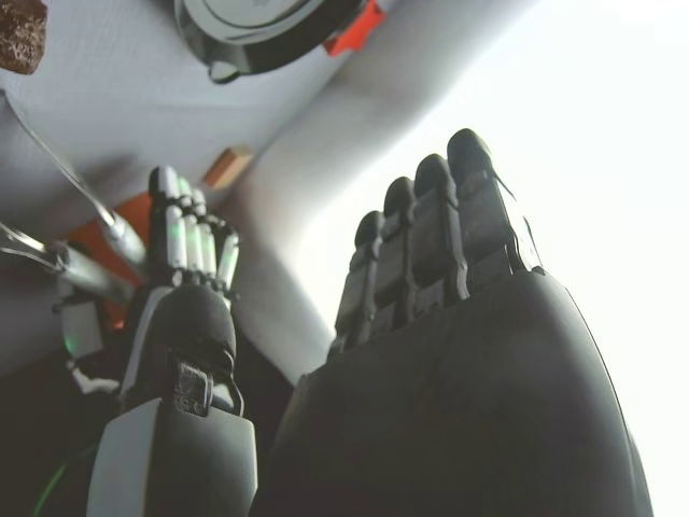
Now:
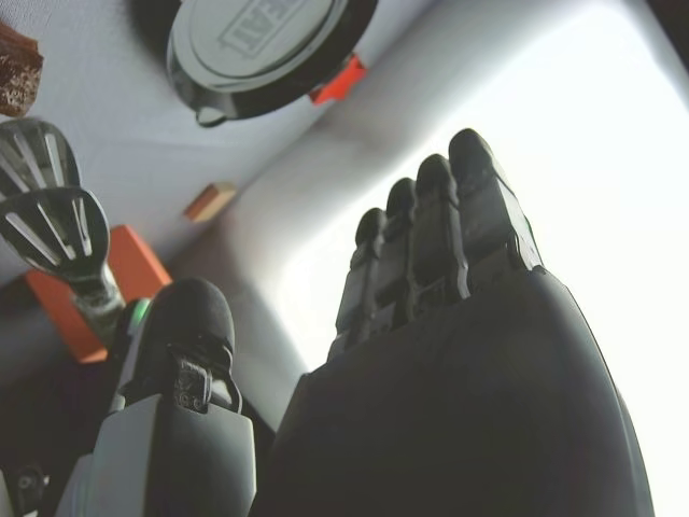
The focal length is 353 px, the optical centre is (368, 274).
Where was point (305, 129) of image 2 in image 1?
[321, 86]
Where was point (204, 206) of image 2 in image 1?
[222, 171]
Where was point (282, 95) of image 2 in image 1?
[296, 46]
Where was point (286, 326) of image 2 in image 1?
[308, 292]
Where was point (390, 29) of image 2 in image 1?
out of view
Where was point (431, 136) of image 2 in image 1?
[450, 90]
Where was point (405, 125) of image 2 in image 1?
[427, 76]
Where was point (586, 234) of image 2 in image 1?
[621, 190]
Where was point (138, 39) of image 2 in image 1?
out of view
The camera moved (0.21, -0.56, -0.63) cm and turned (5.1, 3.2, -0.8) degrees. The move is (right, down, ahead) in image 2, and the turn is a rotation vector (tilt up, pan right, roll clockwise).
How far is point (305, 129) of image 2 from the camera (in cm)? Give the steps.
Same point in image 1: (321, 86)
Lens distortion: small
Corrected for the turn = (321, 86) rotated by (-5.1, -3.2, 0.8) degrees = (306, 122)
Parallax in y = 122 - 129 = -7 px, too small to triangulate
Estimated depth ~ 44.7 cm
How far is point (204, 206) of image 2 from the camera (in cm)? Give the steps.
Same point in image 1: (222, 171)
Lens distortion: small
Corrected for the turn = (222, 171) rotated by (-5.1, -3.2, 0.8) degrees = (203, 200)
Parallax in y = 200 - 206 = -6 px, too small to triangulate
Estimated depth ~ 44.6 cm
